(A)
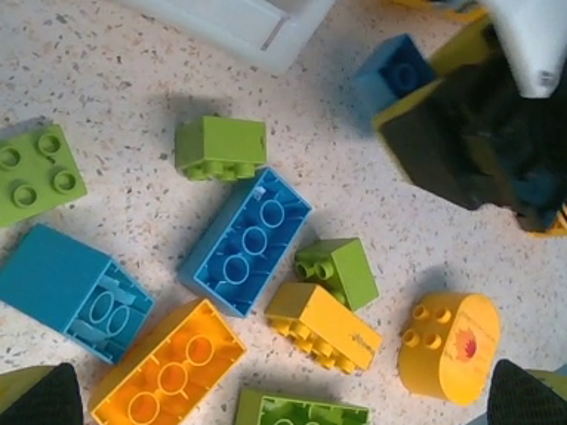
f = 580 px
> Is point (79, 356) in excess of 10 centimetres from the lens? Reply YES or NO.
YES
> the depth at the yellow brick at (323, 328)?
That's 27.0 centimetres.
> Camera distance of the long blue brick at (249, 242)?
27.0 centimetres from the camera.
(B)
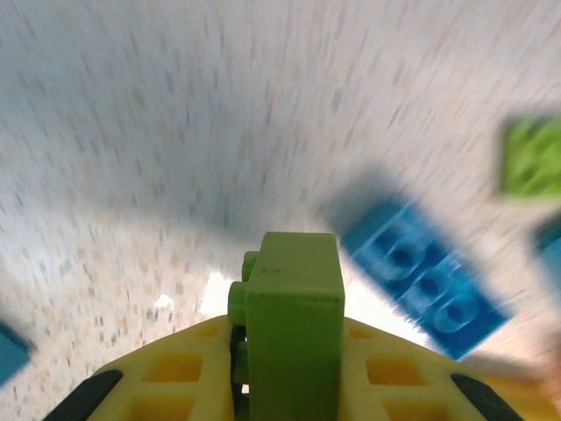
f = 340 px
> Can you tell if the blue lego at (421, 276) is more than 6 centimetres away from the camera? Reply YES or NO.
YES
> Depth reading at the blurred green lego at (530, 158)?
Approximately 13.4 centimetres.
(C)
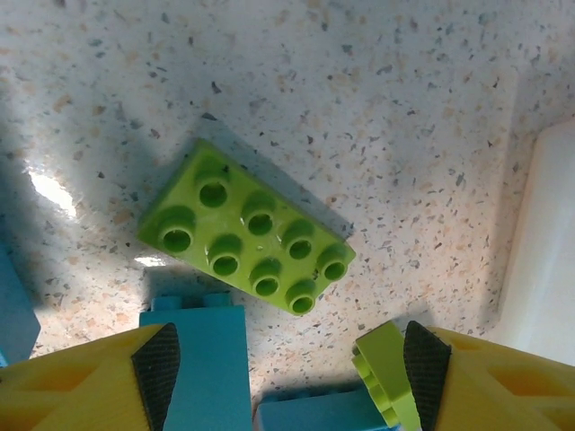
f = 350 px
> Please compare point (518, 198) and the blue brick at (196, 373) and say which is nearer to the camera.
The blue brick at (196, 373) is nearer the lens.
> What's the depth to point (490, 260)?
It's roughly 15.9 centimetres from the lens.
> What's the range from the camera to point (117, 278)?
10.7 centimetres or so.
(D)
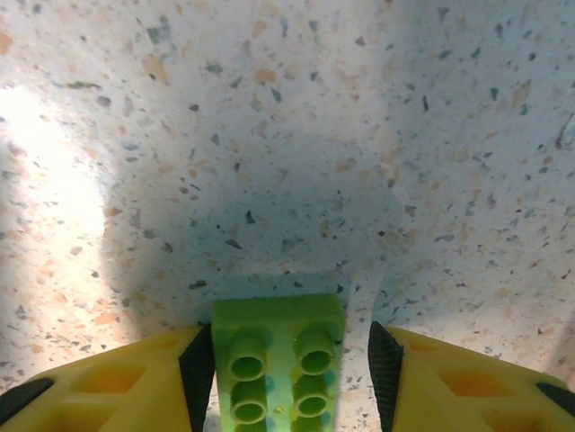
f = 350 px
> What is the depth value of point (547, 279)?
About 9.8 centimetres.
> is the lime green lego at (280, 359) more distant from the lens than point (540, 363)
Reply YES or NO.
NO
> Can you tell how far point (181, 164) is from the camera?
Somewhere near 7.1 centimetres.
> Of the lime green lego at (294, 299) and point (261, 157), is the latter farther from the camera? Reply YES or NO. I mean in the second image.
YES
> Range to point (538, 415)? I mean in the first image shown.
Its depth is about 7.9 centimetres.
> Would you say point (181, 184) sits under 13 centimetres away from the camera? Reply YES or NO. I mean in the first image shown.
NO
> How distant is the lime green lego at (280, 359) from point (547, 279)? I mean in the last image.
About 7.9 centimetres, straight-line.
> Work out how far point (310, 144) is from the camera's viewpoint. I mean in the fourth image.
About 7.2 centimetres.
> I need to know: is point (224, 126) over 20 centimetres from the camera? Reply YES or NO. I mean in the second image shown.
NO
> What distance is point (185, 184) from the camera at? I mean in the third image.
It's about 9.1 centimetres away.
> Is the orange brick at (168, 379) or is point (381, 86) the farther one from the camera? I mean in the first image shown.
That's point (381, 86).
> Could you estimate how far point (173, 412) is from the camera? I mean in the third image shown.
I'd estimate 9.7 centimetres.
